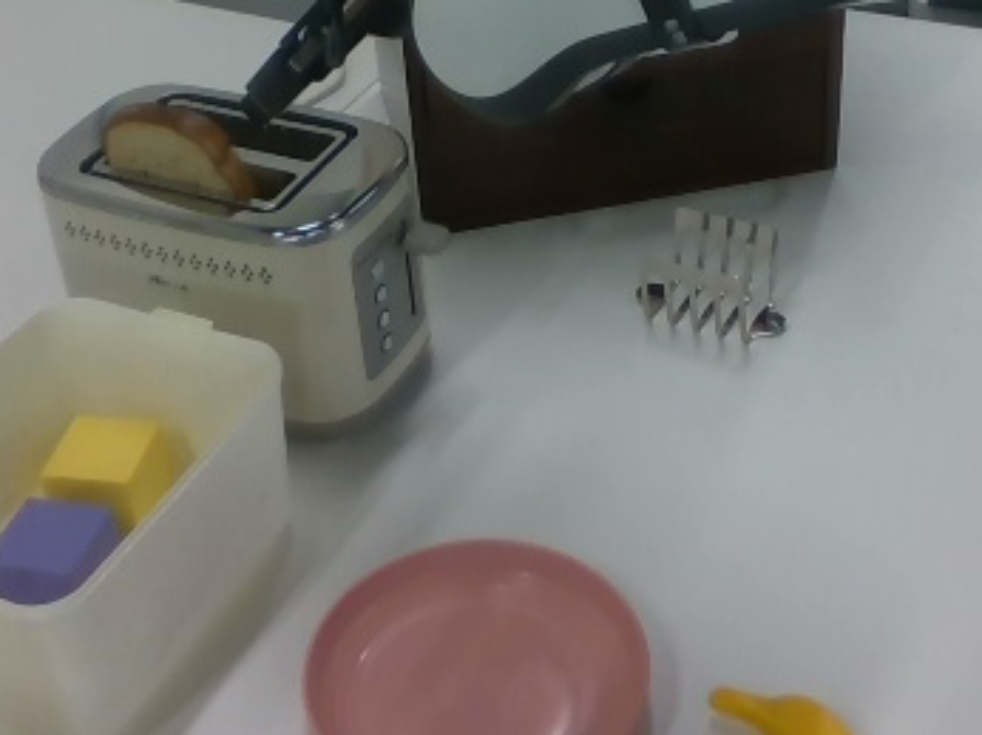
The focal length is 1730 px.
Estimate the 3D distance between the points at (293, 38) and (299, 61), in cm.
4.4
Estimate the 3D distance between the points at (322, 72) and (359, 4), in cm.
7.2
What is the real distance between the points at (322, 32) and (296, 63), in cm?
2.6
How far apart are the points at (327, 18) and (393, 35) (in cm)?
3.8
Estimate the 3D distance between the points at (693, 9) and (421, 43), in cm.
14.0
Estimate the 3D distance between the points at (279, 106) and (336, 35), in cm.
5.8
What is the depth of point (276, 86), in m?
0.99
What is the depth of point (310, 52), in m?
0.98
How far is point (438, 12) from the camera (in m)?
0.79
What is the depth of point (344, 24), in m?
0.97
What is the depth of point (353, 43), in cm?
100.6
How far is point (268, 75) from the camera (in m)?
0.99
